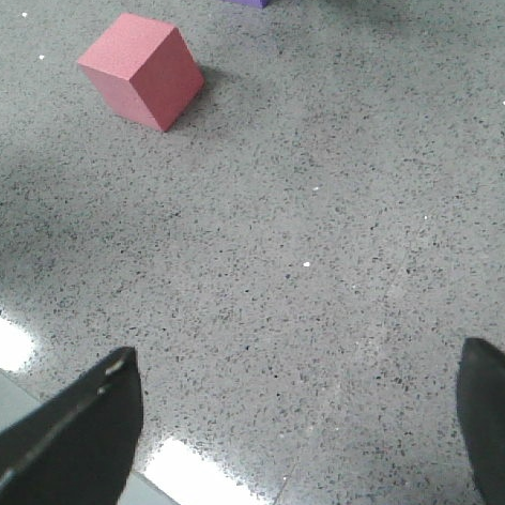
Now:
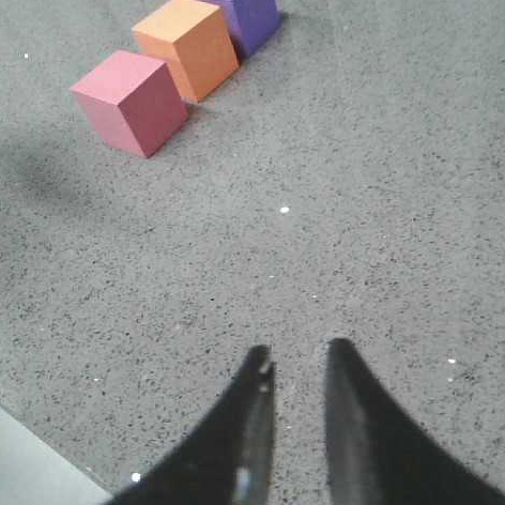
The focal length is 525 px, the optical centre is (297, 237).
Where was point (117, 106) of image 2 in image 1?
[128, 81]
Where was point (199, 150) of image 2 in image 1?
[219, 121]
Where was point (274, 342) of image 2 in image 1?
[315, 338]
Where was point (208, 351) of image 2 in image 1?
[247, 347]
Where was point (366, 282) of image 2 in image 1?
[408, 270]
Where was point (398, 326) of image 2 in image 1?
[445, 319]
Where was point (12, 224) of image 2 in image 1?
[33, 210]
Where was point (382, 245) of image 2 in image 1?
[423, 227]
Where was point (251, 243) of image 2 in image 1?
[283, 227]
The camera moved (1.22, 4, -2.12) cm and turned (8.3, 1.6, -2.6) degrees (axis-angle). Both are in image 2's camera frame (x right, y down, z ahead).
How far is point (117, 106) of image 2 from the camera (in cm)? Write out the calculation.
Same point in image 1: (128, 81)
Lens distortion: small
Corrected for the turn = (128, 81) rotated by (-8.3, -1.6, 2.6) degrees = (123, 152)
Disparity in y = 152 − 106 = 46 px
Pixels from centre = 152 − 237 = -85 px
Depth = (focal length × move down − pixels from centre × move ahead) ÷ disparity = (525 × 4 − (-85) × (-2.12)) ÷ 46 = (2100 − 180.2) ÷ 46 = 1919.8 ÷ 46 = 41.7 cm
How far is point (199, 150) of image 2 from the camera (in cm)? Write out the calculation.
Same point in image 1: (219, 121)
Lens distortion: small
Corrected for the turn = (219, 121) rotated by (-8.3, -1.6, 2.6) degrees = (209, 195)
Disparity in y = 195 − 150 = 45 px
Pixels from centre = 195 − 237 = -42 px
Depth = (focal length × move down − pixels from centre × move ahead) ÷ disparity = (525 × 4 − (-42) × (-2.12)) ÷ 45 = (2100 − 89.04) ÷ 45 = 2010.96 ÷ 45 = 44.7 cm
